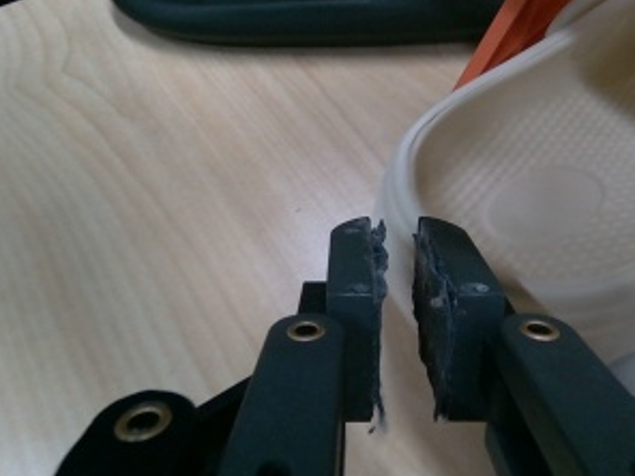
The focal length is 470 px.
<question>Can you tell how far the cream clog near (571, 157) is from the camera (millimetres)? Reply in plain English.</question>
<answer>Looking through the camera, the cream clog near (571, 157) is about 153 millimetres away.</answer>
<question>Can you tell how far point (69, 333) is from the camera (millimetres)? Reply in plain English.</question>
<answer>Looking through the camera, point (69, 333) is about 177 millimetres away.</answer>
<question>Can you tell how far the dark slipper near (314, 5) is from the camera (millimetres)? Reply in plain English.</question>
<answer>Looking through the camera, the dark slipper near (314, 5) is about 229 millimetres away.</answer>
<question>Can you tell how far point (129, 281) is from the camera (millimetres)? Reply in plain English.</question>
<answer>Looking through the camera, point (129, 281) is about 185 millimetres away.</answer>
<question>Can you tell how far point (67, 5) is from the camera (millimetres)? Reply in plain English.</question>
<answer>Looking through the camera, point (67, 5) is about 301 millimetres away.</answer>
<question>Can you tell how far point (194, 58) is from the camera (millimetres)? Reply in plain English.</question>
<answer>Looking through the camera, point (194, 58) is about 257 millimetres away.</answer>
